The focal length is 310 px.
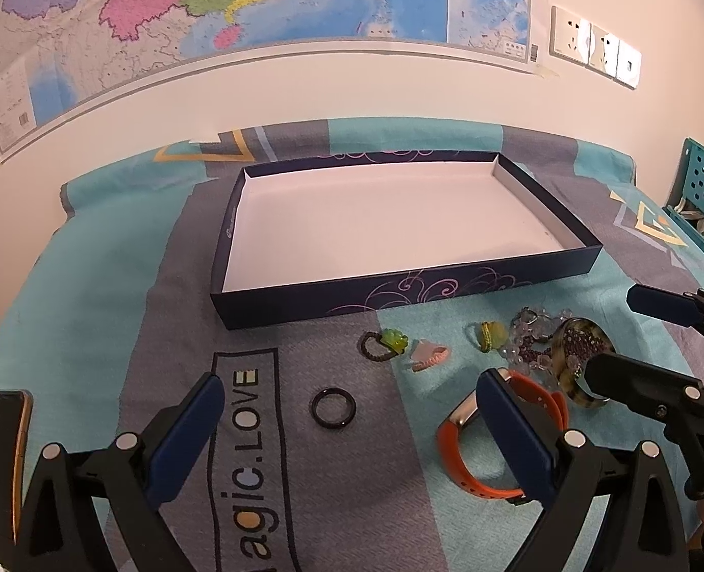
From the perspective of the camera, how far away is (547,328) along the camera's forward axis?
7.09 inches

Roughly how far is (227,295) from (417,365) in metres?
0.112

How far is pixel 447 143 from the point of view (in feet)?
1.261

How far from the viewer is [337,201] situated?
28.9cm

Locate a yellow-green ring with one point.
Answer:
(488,337)

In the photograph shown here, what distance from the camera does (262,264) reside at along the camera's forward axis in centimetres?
22.6

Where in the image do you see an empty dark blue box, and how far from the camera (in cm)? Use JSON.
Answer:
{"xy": [398, 297], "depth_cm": 19.2}

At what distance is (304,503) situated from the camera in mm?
115

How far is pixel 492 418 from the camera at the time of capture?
0.308 ft

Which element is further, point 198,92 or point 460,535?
point 198,92

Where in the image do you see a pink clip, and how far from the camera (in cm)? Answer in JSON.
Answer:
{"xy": [429, 355], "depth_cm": 17.0}

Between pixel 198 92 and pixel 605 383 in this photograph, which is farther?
pixel 198 92

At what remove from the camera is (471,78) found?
13.45 inches

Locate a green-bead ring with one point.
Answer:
(382, 344)

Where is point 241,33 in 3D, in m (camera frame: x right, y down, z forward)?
(-0.132, -0.304, 0.268)

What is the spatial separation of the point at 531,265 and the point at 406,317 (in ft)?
0.324

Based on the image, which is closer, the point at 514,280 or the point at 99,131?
the point at 514,280

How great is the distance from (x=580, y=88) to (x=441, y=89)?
0.890ft

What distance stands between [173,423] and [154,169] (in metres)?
0.402

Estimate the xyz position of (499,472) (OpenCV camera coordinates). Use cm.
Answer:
(7.2, 9.1, 12.2)

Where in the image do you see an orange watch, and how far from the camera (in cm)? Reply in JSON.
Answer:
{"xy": [453, 450], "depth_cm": 12.0}

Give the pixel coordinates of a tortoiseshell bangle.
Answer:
(573, 364)

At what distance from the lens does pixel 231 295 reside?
166mm
